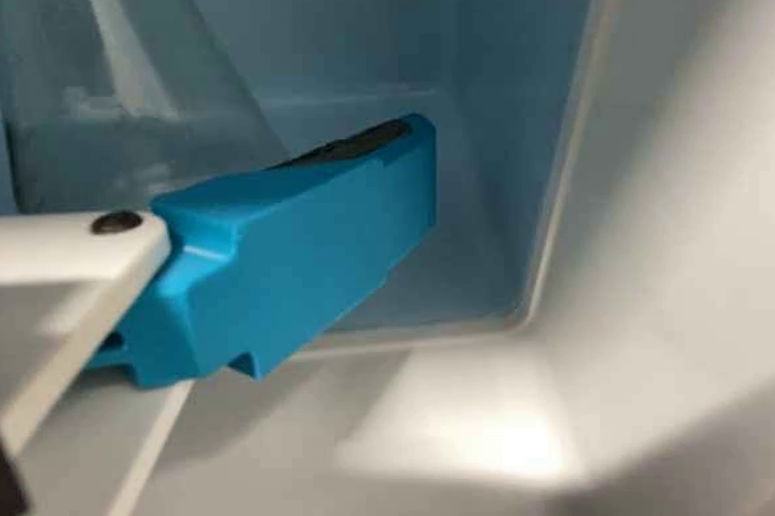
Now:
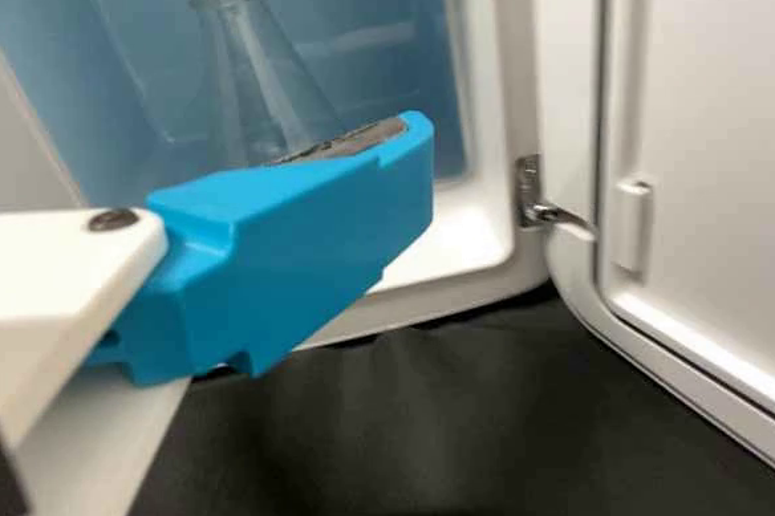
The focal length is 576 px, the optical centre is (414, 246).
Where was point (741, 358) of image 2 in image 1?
out of view
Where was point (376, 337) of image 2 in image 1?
out of view
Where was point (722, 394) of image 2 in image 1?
out of view
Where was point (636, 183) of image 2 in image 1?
out of view
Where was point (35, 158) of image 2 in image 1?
out of view
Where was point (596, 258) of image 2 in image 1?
out of view
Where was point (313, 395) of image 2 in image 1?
out of view
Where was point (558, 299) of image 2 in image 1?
out of view
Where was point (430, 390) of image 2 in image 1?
out of view
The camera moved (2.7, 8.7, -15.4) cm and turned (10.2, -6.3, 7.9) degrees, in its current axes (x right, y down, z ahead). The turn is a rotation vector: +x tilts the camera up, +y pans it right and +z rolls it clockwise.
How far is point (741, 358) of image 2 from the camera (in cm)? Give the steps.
Match in image 1: out of view, so can't triangulate
Estimated depth ≈ 19.0 cm
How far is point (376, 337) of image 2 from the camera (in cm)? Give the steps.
Match in image 1: out of view, so can't triangulate
Estimated depth ≈ 27.7 cm
